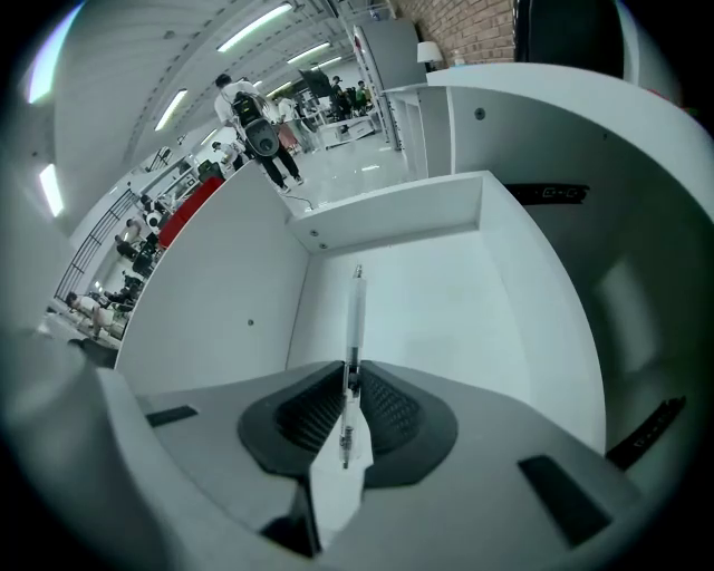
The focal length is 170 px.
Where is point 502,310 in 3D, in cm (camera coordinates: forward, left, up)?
(15.0, -16.5, -3.6)

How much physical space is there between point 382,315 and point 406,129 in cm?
159.8

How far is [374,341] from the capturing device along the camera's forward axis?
0.622 feet

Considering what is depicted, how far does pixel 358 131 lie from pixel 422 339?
372.4cm

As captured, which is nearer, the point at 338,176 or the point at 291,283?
the point at 291,283

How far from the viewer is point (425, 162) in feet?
2.492

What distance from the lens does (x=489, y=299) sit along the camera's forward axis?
0.162m

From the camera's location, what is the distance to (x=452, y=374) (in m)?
0.142

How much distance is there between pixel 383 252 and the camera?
25.1cm

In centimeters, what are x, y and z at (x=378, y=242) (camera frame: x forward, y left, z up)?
(26.5, -3.9, 5.8)

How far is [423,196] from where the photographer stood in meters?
0.195

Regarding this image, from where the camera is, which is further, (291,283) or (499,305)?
(291,283)

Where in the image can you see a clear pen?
(355, 310)

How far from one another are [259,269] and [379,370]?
7.15 inches

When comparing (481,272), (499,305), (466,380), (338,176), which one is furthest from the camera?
(338,176)

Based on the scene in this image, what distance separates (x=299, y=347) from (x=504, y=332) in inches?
9.99

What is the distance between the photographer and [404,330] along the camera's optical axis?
0.602 ft

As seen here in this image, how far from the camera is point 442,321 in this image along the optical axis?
0.172 m

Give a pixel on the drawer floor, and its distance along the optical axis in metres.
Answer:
[446, 300], 0.182 metres
